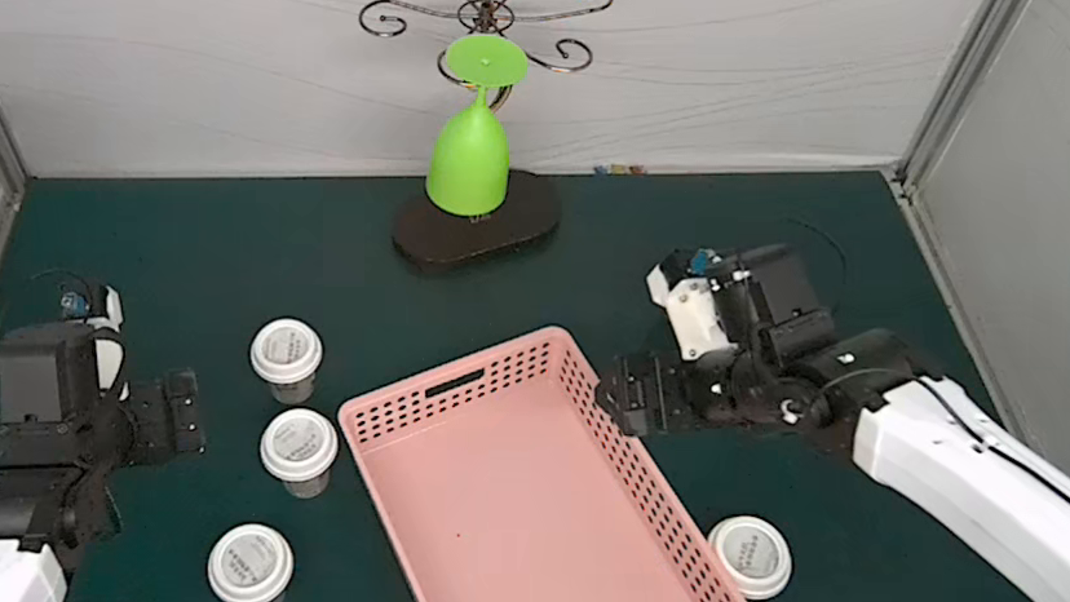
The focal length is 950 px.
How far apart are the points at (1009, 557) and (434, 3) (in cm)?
68.7
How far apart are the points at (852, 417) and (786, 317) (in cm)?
9.6
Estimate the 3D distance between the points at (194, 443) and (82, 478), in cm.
16.6
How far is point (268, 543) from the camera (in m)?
0.84
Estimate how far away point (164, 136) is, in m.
1.23
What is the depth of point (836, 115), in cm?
121.6
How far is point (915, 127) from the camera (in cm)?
123.3
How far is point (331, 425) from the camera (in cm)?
91.8
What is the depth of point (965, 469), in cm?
52.3
